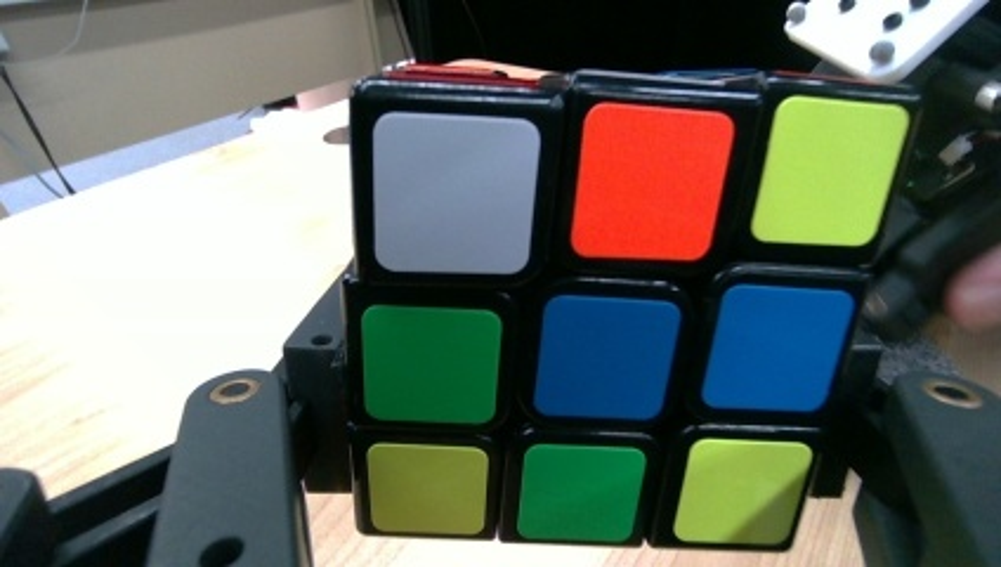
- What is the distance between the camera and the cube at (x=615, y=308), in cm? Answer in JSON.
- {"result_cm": 6.6}
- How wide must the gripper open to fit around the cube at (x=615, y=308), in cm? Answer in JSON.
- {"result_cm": 1.8}
